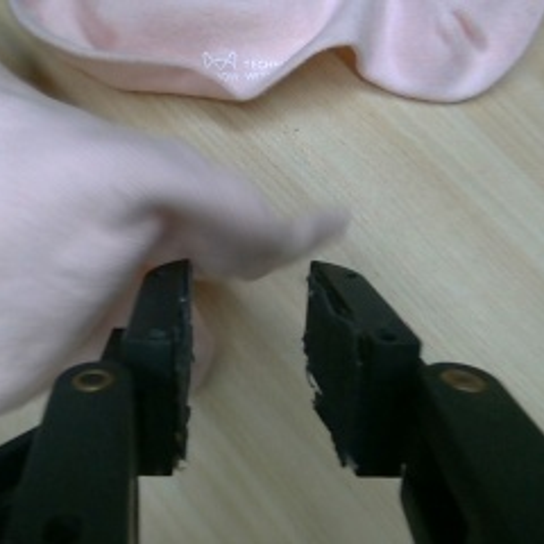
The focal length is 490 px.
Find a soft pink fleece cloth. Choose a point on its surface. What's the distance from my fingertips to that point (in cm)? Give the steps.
Where the fingertips would meet: pixel (246, 309), depth ≈ 11.2 cm
Soft pink fleece cloth: pixel (202, 48), depth ≈ 16.1 cm
Ahead = object depth − fingertip depth = 16.1 − 11.2 = 4.9 cm
Right of the fingertips ≈ -1.0 cm
Down from the fingertips ≈ -8.2 cm
Total distance = √(ahead² + right² + down²) = √(4.9² + (-1.0)² + (-8.2)²) = 9.6 cm
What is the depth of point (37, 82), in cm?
17.1
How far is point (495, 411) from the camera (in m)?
0.06
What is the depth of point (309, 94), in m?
0.17
